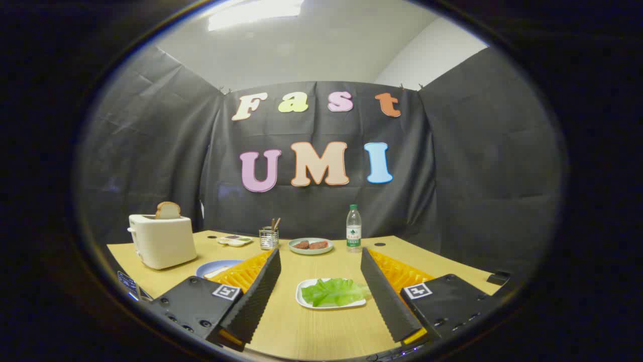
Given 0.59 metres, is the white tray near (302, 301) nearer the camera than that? yes
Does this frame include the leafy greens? yes
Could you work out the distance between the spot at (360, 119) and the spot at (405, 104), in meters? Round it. 0.43
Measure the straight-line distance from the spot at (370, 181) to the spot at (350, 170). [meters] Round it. 0.15
